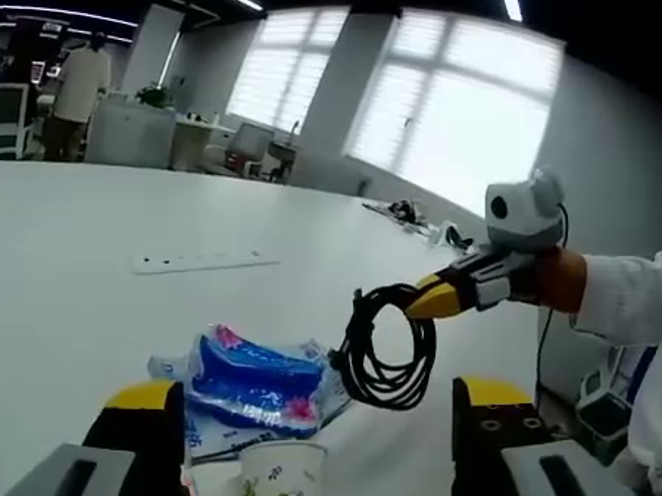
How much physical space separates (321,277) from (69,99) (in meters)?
2.503

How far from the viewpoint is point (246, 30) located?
3.952m

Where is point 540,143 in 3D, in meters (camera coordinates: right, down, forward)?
(1.648, -0.809, 1.924)

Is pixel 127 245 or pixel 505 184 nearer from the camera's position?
pixel 505 184

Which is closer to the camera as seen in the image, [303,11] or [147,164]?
[147,164]

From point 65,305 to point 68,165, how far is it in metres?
0.657

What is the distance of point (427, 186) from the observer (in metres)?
2.554

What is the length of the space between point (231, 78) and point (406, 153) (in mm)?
3202

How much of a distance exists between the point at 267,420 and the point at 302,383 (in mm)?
54

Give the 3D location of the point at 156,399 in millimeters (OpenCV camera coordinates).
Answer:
(-55, 49, 80)

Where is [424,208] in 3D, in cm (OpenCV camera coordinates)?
(80.3, -33.9, 257.0)

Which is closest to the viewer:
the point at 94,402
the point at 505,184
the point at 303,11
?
the point at 94,402

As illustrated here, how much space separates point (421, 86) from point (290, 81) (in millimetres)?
1751

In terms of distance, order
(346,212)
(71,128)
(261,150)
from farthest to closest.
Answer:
(261,150) > (71,128) > (346,212)

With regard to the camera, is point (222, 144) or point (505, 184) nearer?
point (505, 184)

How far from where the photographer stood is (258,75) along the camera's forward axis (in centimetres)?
381.8

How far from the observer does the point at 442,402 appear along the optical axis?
1.271ft

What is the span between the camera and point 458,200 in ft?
7.853

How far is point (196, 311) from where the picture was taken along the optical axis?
38.4 cm

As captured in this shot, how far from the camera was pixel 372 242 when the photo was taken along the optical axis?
1028mm

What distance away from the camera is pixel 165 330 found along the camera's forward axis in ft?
1.067

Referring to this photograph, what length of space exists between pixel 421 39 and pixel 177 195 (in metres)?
2.843

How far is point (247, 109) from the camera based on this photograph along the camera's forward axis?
3.934 meters
